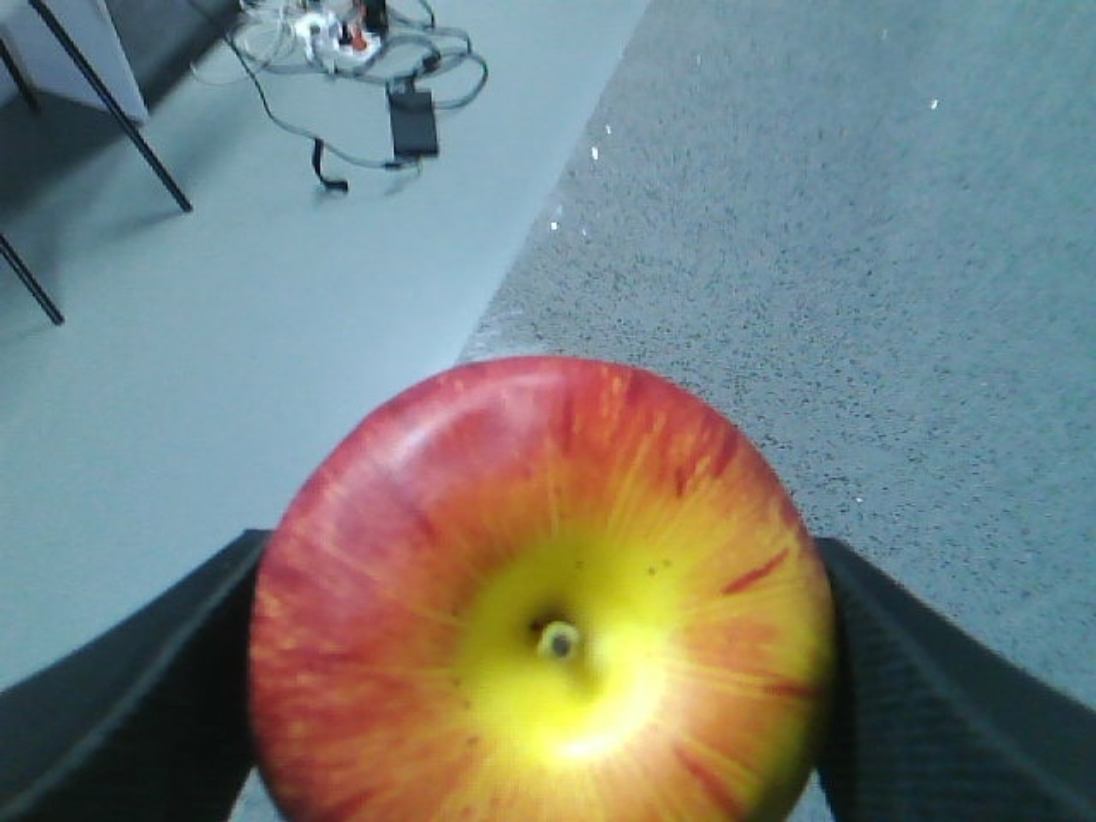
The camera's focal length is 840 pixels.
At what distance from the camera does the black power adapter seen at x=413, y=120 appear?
Around 1972 millimetres.
